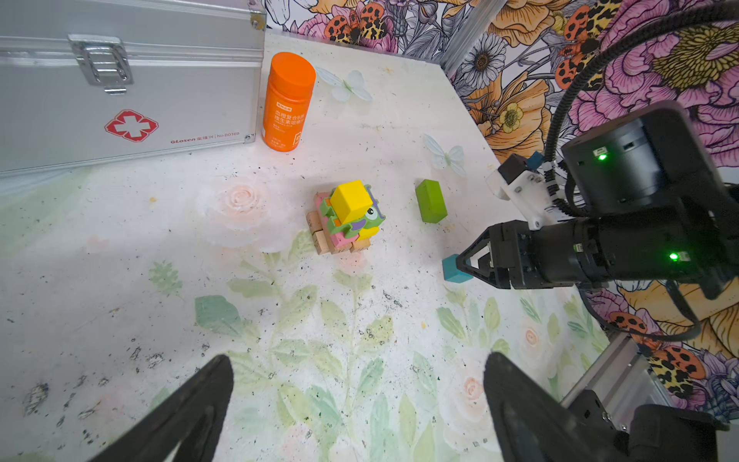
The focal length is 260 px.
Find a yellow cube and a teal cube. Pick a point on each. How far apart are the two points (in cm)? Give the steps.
Yellow cube: at (350, 199), depth ≈ 26.8 cm
Teal cube: at (452, 275), depth ≈ 38.0 cm
Gap across the image ≈ 17.3 cm
Depth gap = 38.0 - 26.8 = 11.2 cm
Distance = √(gap across the image² + depth gap²) = √(17.3² + 11.2²) = 20.6 cm
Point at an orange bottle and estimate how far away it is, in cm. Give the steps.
Position in the image: (291, 81)
Opposite edges: (266, 98), (308, 106)
Apparent size = √((308 - 266)² + (106 - 98)²) = 43 px
Physical size ≈ 5.0 cm
Depth = focal length × physical size / apparent size = 260 × 5.0 / 43 = 30.2 cm
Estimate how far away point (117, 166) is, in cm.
27.9
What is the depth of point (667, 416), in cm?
26.8
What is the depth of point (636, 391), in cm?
45.5
